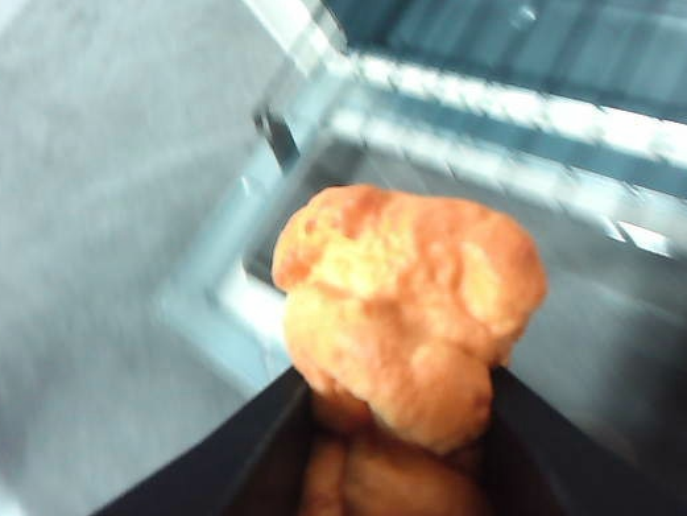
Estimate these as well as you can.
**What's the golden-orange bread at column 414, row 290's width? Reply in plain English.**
0.042 meters wide.

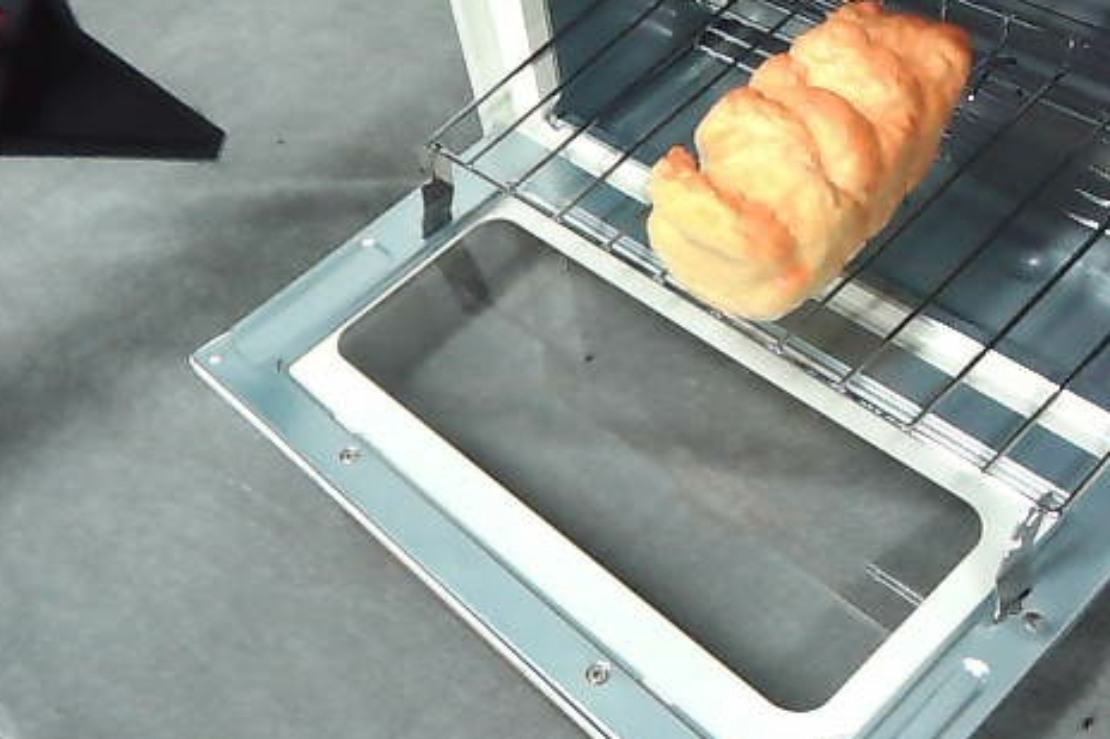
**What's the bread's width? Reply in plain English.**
0.055 meters wide.

